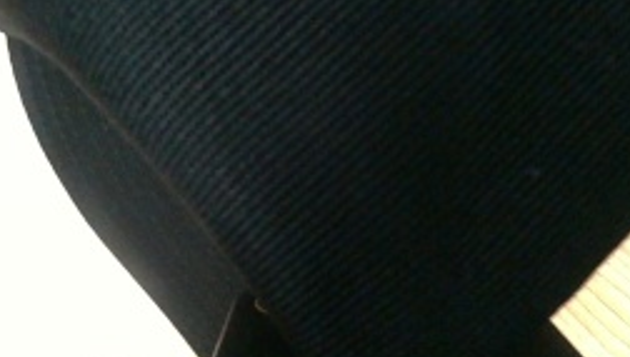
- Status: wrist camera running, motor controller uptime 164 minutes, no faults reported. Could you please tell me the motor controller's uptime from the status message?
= 164 minutes
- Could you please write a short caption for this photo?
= A close-up of dark, finely ribbed material against a bright background.
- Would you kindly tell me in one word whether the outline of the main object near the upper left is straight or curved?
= Curved
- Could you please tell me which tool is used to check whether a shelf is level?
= A spirit level
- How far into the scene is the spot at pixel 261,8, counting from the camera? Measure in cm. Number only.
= 6.3
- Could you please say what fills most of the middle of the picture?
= It is a very dark, blue-black piece of ribbed fabric.
